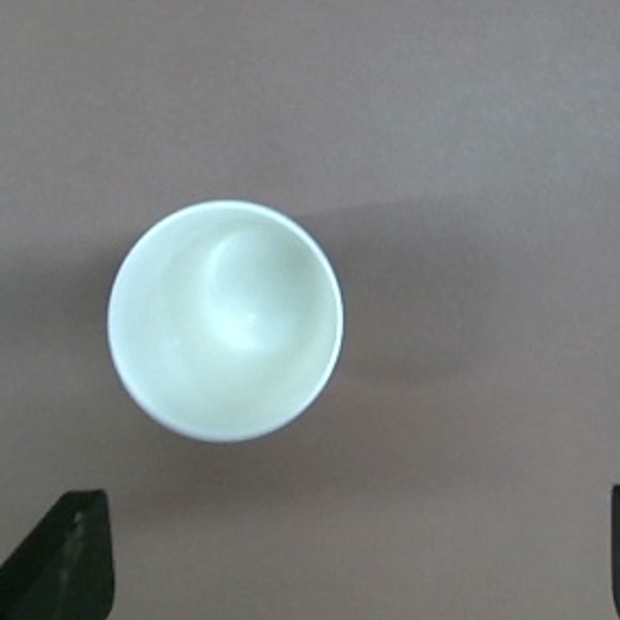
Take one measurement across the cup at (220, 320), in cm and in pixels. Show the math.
Actual span ≈ 7.5 cm
Opposite edges: (108, 320), (341, 320)
Apparent span = 341 − 108 = 233 px
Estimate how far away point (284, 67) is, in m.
0.354
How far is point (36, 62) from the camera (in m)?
0.350
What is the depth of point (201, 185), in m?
0.353
